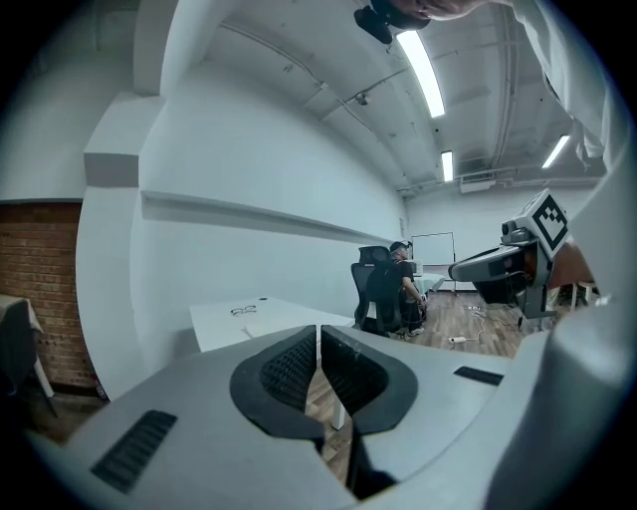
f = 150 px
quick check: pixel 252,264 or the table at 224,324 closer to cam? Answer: the table at 224,324
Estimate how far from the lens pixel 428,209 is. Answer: 13.8 feet
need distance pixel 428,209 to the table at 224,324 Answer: 18.7 feet
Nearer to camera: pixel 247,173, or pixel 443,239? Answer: pixel 247,173
